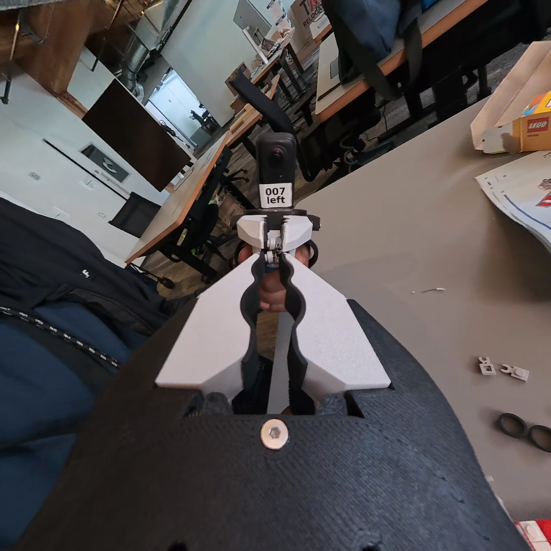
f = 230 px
1. Would you say the yellow box at [533, 128] is behind the surface at [244, 131], depth-wise, from the camera's view?
no
2. Would you say the surface at [41, 229] is behind the surface at [461, 379], depth-wise, from the camera's view?
yes
3. Would you say the grey table at [402, 238] is behind the surface at [495, 350], depth-wise, from the camera's view?
yes
4. Would you say the surface at [95, 89] is behind the surface at [142, 173], depth-wise, from the camera's view?
yes
5. depth of the surface at [110, 419]
roughly 2.2 inches
6. The grey table at [402, 238] from the surface at [495, 350], distance?
roughly 6.3 inches
7. Distance of the surface at [110, 419] relative to the yellow box at [533, 128]?
roughly 15.9 inches
